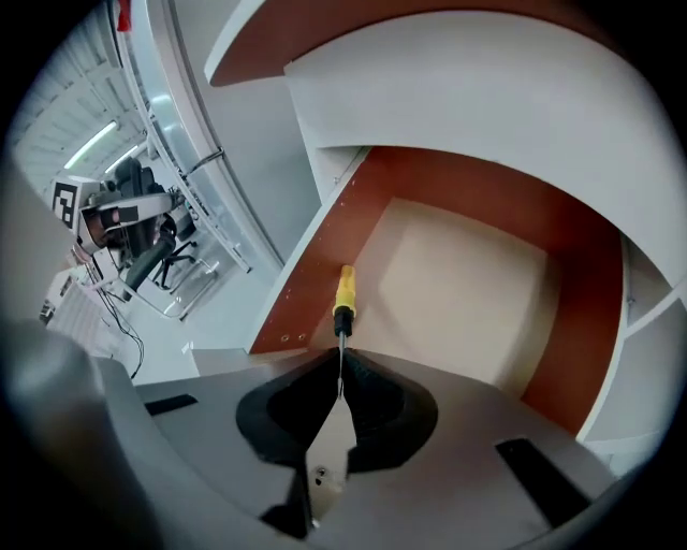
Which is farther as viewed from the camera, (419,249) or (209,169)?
(209,169)

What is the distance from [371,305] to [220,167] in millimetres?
422

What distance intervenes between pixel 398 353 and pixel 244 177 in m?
0.479

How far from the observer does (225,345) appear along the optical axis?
0.730m

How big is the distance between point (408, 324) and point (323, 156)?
198mm

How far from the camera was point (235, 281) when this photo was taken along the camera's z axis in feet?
3.276

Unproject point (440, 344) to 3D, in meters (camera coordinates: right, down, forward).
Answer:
(0.110, 0.079, 0.153)

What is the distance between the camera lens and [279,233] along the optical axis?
0.492 meters

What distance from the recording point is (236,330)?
77.3cm

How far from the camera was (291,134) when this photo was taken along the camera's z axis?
372 millimetres

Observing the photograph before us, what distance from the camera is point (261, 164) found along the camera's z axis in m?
0.352

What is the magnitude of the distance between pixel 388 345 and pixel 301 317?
0.352 ft

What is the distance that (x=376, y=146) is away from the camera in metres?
0.158

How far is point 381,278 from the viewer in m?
0.203

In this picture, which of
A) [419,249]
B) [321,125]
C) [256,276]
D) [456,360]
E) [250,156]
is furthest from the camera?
[256,276]

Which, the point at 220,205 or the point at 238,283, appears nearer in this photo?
the point at 220,205

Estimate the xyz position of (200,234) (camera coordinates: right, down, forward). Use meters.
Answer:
(-1.891, -0.511, 1.745)
